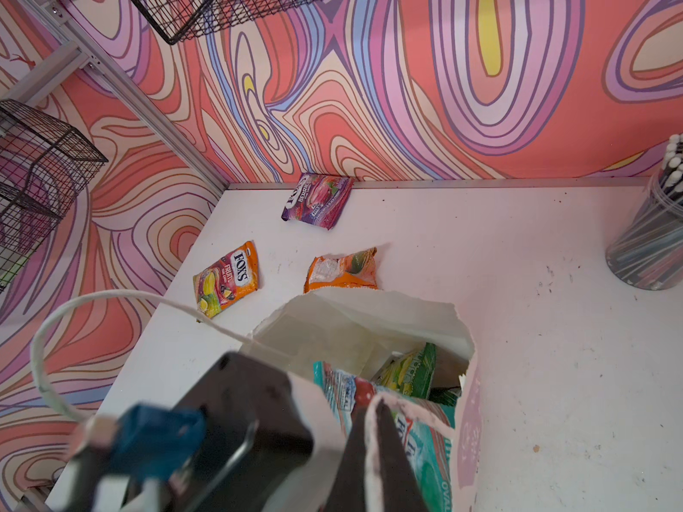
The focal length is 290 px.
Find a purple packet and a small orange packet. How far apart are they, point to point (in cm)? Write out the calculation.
Purple packet: at (314, 204), depth ≈ 63.5 cm
Small orange packet: at (352, 271), depth ≈ 50.3 cm
Offset across the image ≈ 15.8 cm
Depth offset = 63.5 - 50.3 = 13.2 cm
Total distance = sqrt(offset across the image^2 + depth offset^2) = sqrt(15.8^2 + 13.2^2) = 20.6 cm
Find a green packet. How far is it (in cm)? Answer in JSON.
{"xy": [406, 374], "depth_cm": 30.6}
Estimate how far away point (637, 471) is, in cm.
30.6
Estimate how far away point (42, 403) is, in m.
0.574
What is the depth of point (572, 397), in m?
0.352
